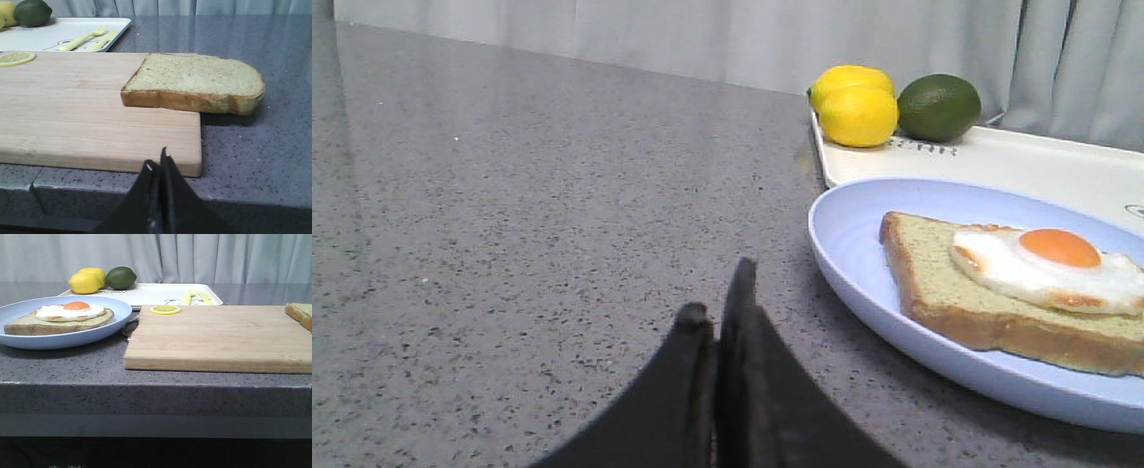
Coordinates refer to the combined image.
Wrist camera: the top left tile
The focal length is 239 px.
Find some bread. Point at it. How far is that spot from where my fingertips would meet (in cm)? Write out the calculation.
Where the fingertips would meet: pixel (160, 177), depth ≈ 11.7 cm
Bread: pixel (195, 83), depth ≈ 25.3 cm
Ahead = object depth - fingertip depth = 25.3 - 11.7 = 13.6 cm
Right of the fingertips ≈ 4.0 cm
Down from the fingertips ≈ -6.2 cm
Distance = sqrt(ahead^2 + right^2 + down^2) = sqrt(13.6^2 + 4.0^2 + (-6.2)^2) = 15.5 cm
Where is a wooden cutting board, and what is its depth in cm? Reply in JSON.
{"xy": [74, 106], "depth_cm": 25.2}
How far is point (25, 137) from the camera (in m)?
0.212
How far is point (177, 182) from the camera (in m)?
0.089
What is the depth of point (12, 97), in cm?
27.4
